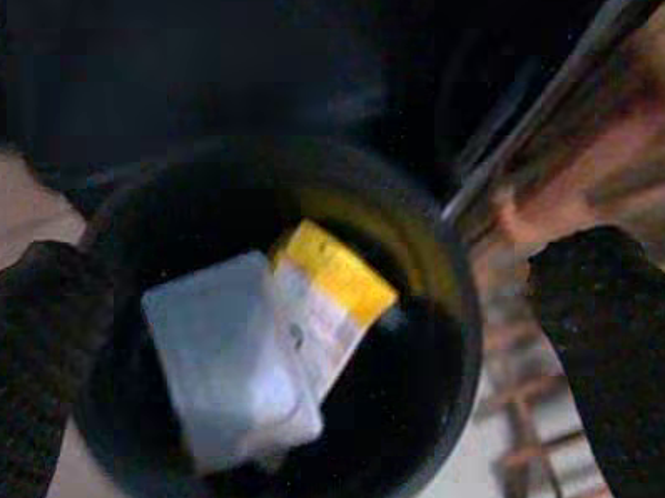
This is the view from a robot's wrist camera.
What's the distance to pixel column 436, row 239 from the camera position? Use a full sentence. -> Measured from the camera, pixel column 436, row 239 is 17.0 inches away.
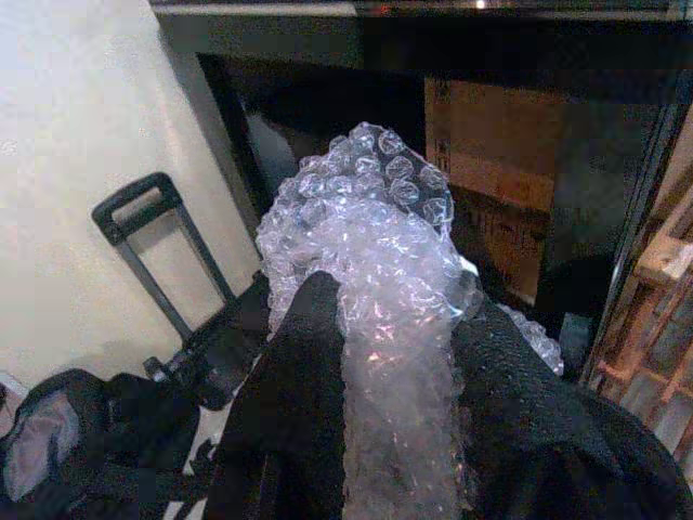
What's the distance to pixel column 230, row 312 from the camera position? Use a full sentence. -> Measured from the camera, pixel column 230, row 312 is 30.4 inches away.
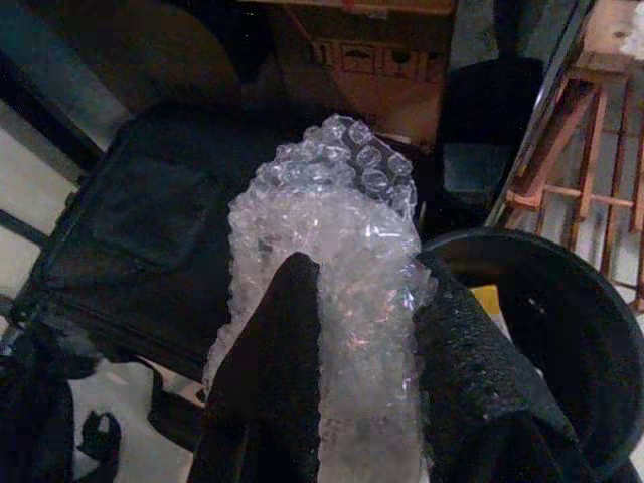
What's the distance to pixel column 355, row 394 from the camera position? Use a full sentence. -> Measured from the camera, pixel column 355, row 394 is 3.3 inches away.
